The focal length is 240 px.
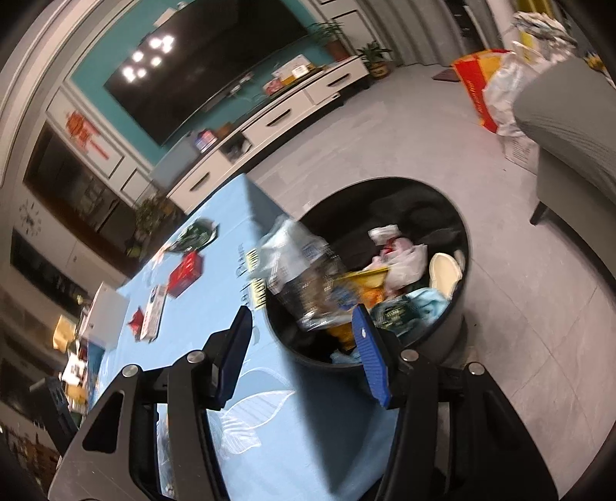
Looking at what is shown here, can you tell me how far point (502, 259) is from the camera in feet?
1.551

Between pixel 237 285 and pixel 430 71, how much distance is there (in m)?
2.202

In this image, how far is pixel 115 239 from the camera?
264.8cm

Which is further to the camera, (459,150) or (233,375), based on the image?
(459,150)

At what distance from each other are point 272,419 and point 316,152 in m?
1.488

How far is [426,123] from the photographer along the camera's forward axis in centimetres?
99.3

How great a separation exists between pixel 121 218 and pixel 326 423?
415.1 cm

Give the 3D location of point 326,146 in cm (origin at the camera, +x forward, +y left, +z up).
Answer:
(141.3, -13.8, 66.7)

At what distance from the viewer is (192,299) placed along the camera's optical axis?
0.372 m

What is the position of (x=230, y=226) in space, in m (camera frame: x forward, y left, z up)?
(0.437, 0.141, 0.045)

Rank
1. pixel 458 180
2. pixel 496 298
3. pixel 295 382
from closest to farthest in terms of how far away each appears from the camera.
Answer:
pixel 295 382, pixel 496 298, pixel 458 180

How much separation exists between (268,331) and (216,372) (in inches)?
7.01

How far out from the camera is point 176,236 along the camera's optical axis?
632 millimetres

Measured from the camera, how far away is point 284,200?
1.288 meters

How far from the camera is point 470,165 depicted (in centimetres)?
69.7

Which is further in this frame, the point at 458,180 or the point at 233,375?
the point at 458,180

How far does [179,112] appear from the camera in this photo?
1580 millimetres
